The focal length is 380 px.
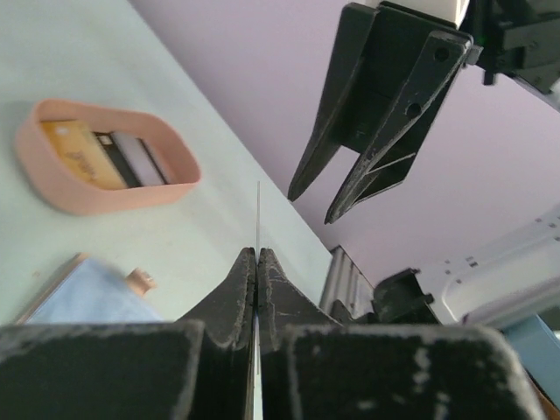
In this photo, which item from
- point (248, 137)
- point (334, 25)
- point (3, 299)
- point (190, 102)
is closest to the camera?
point (3, 299)

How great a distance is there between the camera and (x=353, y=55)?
0.229 m

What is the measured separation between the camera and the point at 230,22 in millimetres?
737

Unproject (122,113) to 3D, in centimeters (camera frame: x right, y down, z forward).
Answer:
(-16.6, -10.1, 38.5)

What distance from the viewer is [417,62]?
0.704 feet

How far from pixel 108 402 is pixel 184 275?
36.3cm

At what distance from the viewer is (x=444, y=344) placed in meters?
0.033

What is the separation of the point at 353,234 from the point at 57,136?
0.619m

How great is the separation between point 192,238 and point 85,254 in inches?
5.59

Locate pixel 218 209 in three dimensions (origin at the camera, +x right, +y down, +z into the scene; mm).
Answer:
(-85, -1, 511)

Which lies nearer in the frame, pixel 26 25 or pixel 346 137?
pixel 346 137

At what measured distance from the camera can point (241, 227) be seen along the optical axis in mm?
534

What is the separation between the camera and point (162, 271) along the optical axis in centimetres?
35.4

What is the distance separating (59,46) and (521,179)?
0.771 m

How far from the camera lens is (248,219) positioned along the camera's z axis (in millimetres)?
565

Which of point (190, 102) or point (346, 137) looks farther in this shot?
point (190, 102)

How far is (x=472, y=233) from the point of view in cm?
75.5
